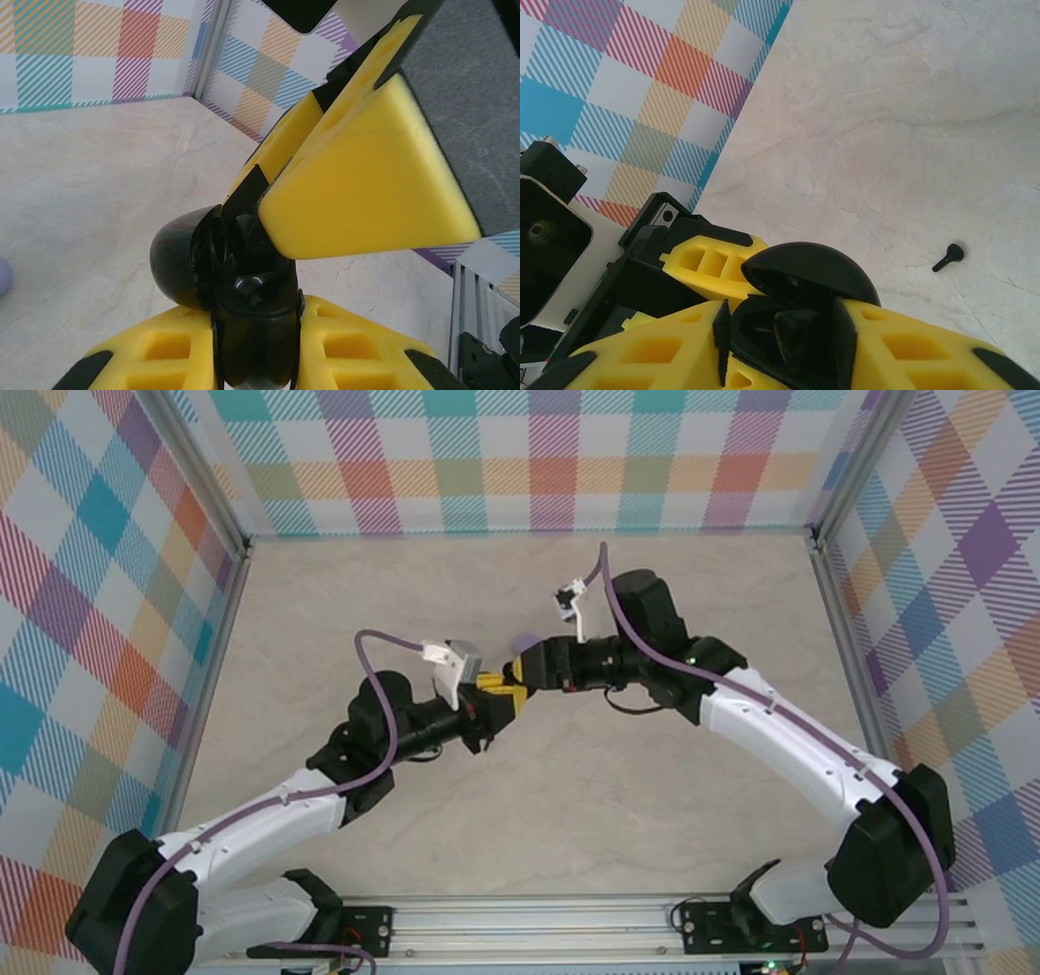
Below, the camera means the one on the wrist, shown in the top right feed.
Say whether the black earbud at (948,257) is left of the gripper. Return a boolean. False
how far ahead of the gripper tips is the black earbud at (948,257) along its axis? Approximately 0.17 m.
